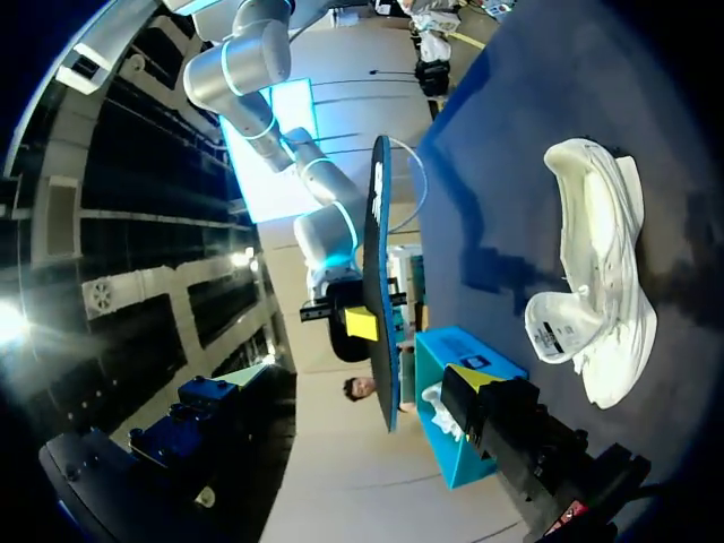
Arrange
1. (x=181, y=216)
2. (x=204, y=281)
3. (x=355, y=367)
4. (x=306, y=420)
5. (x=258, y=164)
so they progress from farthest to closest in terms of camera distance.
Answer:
(x=204, y=281)
(x=181, y=216)
(x=355, y=367)
(x=306, y=420)
(x=258, y=164)

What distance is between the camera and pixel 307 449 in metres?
1.86

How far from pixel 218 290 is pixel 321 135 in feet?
14.32

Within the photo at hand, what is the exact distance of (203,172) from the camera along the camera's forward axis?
4221 mm

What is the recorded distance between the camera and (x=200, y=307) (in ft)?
13.73

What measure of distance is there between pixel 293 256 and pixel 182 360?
3506mm

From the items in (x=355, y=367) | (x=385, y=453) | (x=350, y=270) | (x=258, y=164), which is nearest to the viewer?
(x=350, y=270)

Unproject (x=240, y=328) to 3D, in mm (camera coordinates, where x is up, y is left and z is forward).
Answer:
(-1300, 3013, 5431)

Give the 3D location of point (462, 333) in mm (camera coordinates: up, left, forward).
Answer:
(-160, -292, 628)

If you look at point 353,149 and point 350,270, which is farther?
point 353,149

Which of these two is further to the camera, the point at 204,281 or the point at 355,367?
the point at 204,281

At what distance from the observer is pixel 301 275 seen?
7.599 feet

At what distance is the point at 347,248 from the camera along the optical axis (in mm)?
459

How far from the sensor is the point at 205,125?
13.295 feet

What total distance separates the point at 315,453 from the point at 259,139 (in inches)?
95.97

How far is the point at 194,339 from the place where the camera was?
386.8 centimetres

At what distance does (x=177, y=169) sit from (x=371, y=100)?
13.789 ft

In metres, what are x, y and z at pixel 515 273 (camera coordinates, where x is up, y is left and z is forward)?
(0.008, -0.296, 0.388)

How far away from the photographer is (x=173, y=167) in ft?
11.03

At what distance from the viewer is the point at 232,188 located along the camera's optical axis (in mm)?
5279

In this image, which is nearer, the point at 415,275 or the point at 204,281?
the point at 415,275

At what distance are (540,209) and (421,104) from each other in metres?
2.28

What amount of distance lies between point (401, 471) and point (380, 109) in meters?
3.28
